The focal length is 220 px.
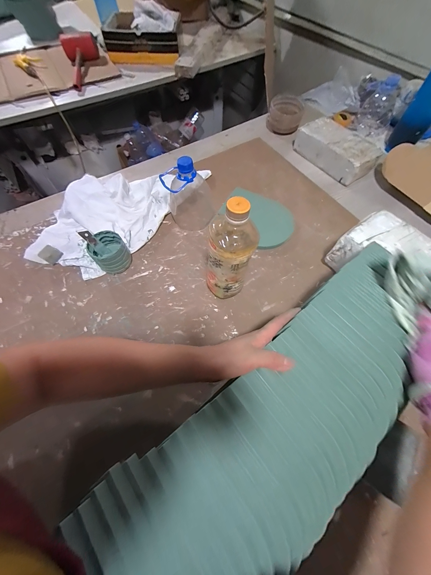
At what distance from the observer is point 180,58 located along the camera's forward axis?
90.6 cm

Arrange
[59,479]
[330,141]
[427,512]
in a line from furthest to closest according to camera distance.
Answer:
[330,141] → [59,479] → [427,512]

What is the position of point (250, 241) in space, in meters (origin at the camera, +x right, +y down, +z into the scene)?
(0.048, -0.062, 0.297)

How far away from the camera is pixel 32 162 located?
1258mm

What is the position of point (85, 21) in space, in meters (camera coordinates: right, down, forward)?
(-0.960, -1.959, 1.607)

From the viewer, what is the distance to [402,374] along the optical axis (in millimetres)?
268

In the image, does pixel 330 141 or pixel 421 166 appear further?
pixel 330 141

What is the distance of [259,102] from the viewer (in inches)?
48.67

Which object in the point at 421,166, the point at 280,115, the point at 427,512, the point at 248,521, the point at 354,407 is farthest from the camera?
the point at 280,115

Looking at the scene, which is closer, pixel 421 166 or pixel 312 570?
pixel 312 570

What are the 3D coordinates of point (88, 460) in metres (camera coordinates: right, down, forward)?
(-0.185, 0.252, 0.319)

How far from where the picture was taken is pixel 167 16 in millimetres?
868

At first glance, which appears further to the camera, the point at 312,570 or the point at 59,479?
the point at 59,479

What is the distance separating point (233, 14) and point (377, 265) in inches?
61.20

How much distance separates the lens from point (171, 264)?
18.46 inches

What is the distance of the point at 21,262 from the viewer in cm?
47.6

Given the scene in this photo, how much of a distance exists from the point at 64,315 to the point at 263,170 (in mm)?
576

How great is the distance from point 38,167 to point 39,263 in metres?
1.242

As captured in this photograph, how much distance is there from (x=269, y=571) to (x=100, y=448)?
0.832ft

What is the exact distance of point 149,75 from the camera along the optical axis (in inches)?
37.36

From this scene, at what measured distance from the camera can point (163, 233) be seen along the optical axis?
50.7cm

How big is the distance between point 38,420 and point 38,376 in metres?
0.158

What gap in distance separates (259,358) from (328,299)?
13.6cm
